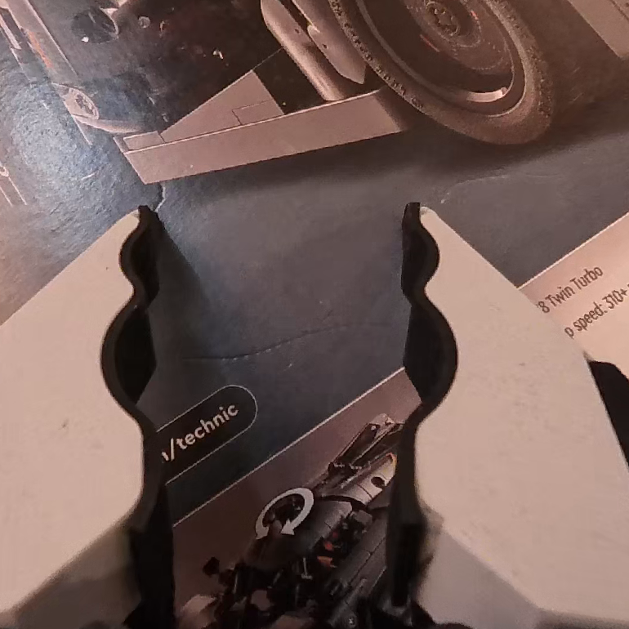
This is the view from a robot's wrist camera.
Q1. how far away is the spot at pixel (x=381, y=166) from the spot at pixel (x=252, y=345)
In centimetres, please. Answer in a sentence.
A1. That's roughly 5 cm.

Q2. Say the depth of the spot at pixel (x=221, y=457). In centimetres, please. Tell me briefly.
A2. 15 cm.

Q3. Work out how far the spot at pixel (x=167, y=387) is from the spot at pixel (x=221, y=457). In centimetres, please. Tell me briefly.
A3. Roughly 2 cm in a straight line.

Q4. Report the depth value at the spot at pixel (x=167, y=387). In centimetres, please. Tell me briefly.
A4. Somewhere near 15 cm.

